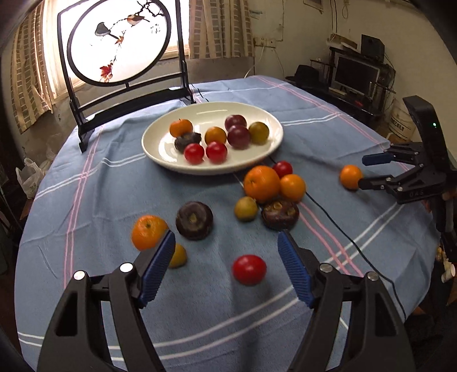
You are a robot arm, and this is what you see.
If each object's y is its pixel distance from the top edge of the image, which is nearer zero, the red tomato @ (x=216, y=151) or the dark brown round fruit @ (x=194, y=219)? Answer: the red tomato
Suppose a depth sensor read the red tomato @ (x=216, y=151) as exactly as far away as the smooth round red fruit @ (x=250, y=267), and the reading for the smooth round red fruit @ (x=250, y=267) was accurate. Was the reading for the red tomato @ (x=216, y=151) too low or too high? Answer: too low
Viewed upside down, would the smooth round red fruit @ (x=250, y=267) look higher in the photo than the red tomato @ (x=216, y=151)? Answer: yes
